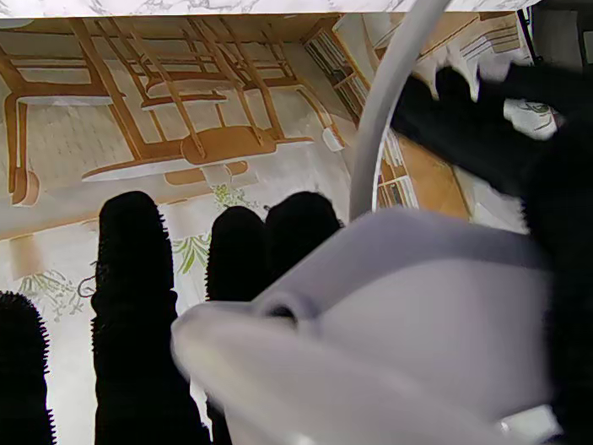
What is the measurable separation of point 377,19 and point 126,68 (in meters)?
0.68

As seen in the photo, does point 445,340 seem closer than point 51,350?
Yes

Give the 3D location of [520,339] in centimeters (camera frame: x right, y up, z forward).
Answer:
(3.1, -1.6, 6.6)

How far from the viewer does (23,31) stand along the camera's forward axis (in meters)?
0.63

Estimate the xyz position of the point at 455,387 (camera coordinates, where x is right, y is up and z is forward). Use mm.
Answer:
(22, -23, 65)

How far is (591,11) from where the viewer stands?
91.61 inches

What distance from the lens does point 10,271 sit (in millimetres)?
513

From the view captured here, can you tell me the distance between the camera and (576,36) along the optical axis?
2.28 metres

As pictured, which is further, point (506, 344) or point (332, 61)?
point (332, 61)

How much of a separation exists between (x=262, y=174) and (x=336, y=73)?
369 mm

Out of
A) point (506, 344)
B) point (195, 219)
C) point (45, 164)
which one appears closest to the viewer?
point (506, 344)

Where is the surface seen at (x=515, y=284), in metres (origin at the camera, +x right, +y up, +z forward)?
(0.031, -0.009, 0.069)

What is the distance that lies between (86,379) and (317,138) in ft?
1.88

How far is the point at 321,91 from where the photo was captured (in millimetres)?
951

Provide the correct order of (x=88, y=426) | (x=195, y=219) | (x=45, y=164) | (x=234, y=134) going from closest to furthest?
(x=88, y=426)
(x=45, y=164)
(x=195, y=219)
(x=234, y=134)

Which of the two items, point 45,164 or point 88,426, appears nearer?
point 88,426

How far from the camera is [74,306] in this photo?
539mm

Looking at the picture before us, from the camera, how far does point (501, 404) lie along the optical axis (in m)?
0.06

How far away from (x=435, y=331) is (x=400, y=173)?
944 millimetres

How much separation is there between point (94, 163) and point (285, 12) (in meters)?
0.32

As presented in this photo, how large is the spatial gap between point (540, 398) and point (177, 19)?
90.3 centimetres

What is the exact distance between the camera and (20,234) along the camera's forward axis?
20.91 inches

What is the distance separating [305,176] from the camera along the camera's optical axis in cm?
82.5
